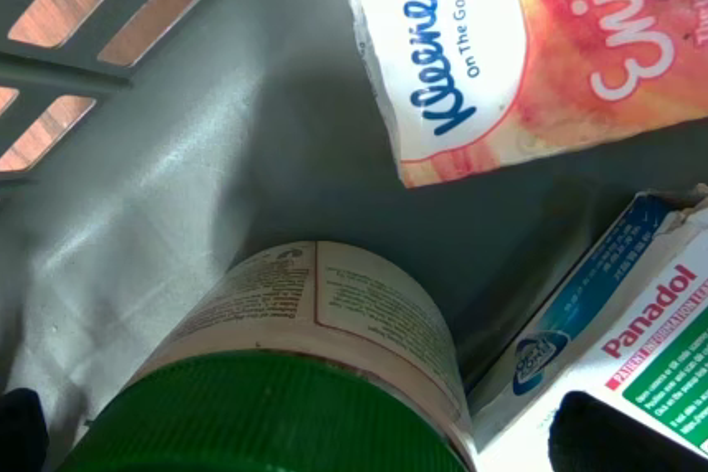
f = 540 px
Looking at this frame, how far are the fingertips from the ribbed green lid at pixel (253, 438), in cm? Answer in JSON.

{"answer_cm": 3.4}

